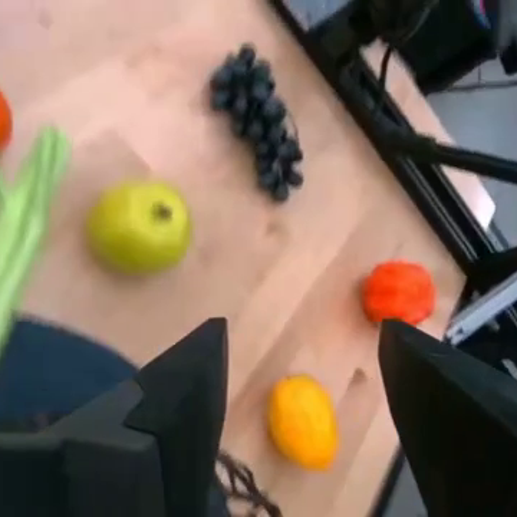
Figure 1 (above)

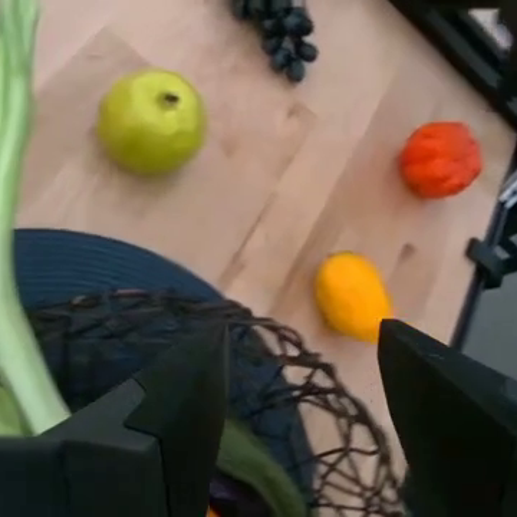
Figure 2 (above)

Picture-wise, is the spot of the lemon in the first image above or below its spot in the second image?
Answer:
below
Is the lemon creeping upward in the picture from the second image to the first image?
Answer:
no
